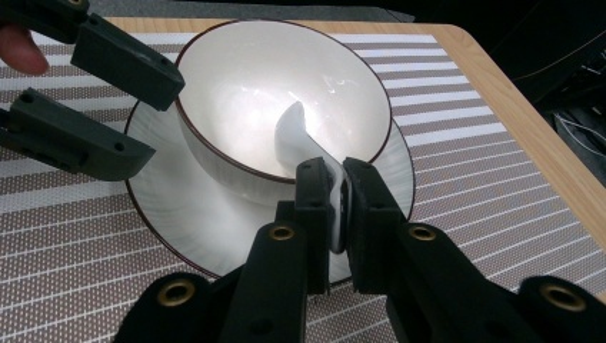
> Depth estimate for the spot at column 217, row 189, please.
201 mm
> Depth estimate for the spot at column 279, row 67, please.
205 mm
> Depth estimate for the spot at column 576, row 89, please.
1325 mm
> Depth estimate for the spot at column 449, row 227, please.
230 mm
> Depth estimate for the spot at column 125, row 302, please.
156 mm
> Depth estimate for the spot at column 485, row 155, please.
284 mm
